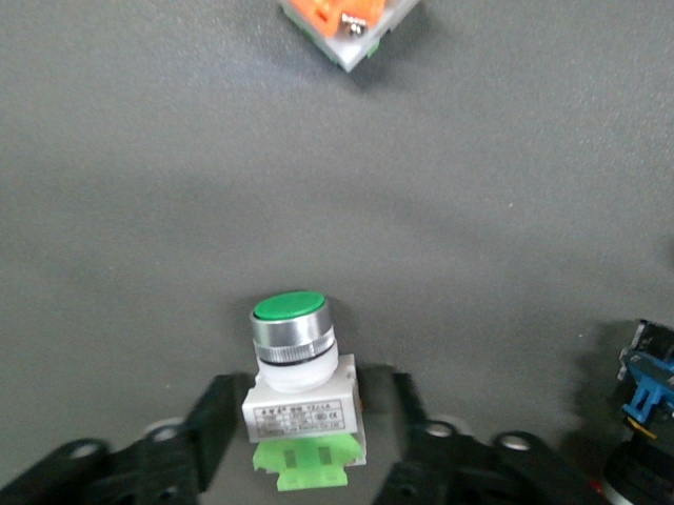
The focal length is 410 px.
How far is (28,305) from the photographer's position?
0.528ft

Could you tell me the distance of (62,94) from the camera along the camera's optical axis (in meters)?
0.143

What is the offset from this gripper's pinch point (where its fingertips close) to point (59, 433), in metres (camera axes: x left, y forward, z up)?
(0.110, 0.009, -0.014)

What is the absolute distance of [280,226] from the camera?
0.150 meters

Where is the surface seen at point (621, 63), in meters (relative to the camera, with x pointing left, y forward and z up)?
(-0.093, 0.133, 0.064)

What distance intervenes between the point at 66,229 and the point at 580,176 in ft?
0.620

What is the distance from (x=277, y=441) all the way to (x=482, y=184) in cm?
11.3

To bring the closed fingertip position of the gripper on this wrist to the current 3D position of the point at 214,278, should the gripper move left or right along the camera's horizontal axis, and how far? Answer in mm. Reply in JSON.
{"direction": "left", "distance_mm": 38}

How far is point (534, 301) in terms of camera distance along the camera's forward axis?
0.152m

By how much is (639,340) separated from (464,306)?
0.208 ft

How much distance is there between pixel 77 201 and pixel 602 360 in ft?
0.682

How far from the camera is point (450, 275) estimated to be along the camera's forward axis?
151 mm

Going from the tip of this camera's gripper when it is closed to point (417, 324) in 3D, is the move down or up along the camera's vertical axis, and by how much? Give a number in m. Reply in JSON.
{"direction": "up", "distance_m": 0.036}

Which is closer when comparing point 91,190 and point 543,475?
point 543,475

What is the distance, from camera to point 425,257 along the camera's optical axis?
0.150 meters

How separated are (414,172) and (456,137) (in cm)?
1.8

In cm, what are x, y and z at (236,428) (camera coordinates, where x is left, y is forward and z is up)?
(4.2, 16.4, -7.0)

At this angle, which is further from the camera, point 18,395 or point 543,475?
point 18,395

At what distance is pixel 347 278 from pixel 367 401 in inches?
2.04

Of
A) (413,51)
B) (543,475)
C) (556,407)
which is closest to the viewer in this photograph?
(543,475)

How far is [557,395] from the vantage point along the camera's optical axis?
0.159 meters

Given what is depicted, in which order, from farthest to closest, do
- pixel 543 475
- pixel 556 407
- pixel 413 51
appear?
pixel 556 407 → pixel 413 51 → pixel 543 475

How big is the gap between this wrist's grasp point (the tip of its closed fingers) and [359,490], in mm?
43

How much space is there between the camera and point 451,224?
14.7 centimetres

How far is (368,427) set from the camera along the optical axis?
166 mm

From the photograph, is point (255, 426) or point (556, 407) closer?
point (255, 426)

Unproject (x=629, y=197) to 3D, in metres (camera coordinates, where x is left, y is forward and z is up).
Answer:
(-0.102, 0.142, 0.021)
